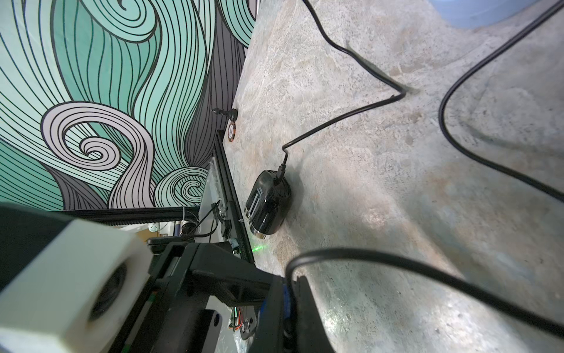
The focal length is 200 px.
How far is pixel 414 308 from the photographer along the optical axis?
0.114m

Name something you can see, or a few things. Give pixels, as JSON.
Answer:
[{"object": "thin black charging cable", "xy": [399, 261]}]

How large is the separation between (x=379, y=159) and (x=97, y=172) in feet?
1.964

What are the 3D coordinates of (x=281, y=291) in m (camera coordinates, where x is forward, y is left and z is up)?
(0.083, 0.002, -0.045)

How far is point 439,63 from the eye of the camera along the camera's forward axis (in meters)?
0.107

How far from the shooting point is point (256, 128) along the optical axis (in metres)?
0.311

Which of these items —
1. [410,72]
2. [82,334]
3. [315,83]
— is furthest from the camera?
[315,83]

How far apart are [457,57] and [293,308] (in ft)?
0.450

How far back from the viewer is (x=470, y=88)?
9.6 cm

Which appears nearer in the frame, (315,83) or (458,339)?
(458,339)

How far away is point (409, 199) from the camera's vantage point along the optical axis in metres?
0.117

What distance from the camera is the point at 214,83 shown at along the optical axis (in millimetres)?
429

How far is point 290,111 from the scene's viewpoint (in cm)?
23.5

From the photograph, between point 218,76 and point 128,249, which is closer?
point 128,249

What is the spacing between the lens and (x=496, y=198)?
87 mm

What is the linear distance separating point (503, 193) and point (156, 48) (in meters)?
0.484

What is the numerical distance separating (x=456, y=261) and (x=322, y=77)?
16.6 cm

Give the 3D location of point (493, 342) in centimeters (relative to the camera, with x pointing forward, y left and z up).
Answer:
(8.6, -9.0, -6.9)
